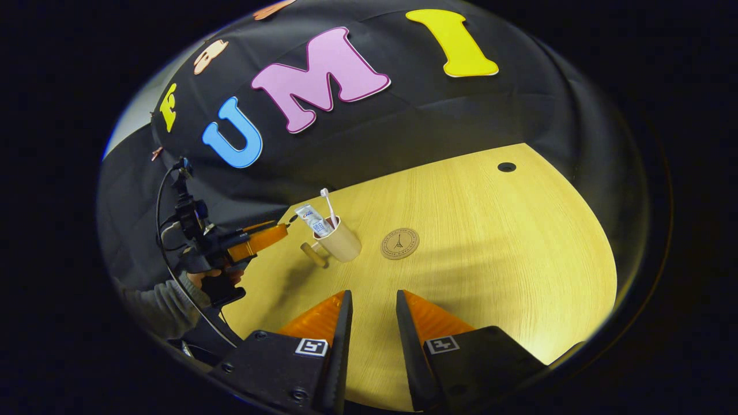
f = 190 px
Prompt: Depth reading at the surface at <310, 179>?
A. 1.155m
B. 1.845m
C. 0.723m
Response: C. 0.723m

Prompt: Distance of the cup at pixel <341, 245> from the lens?
A. 0.398m
B. 0.774m
Response: A. 0.398m

Prompt: Say the depth of the surface at <519, 259>.
A. 0.398m
B. 0.118m
C. 0.064m
D. 0.217m
Response: D. 0.217m

Prompt: i need the depth for the surface at <244, 139>
A. 0.539m
B. 1.172m
Response: A. 0.539m

Prompt: So how far is the cup at pixel <341, 245> from the surface at <504, 170>?
A. 0.156m
B. 0.475m
C. 0.272m
Response: B. 0.475m

Prompt: How far does the camera sit from the surface at <410, 127>?
A. 0.122m
B. 0.494m
C. 0.245m
Response: B. 0.494m

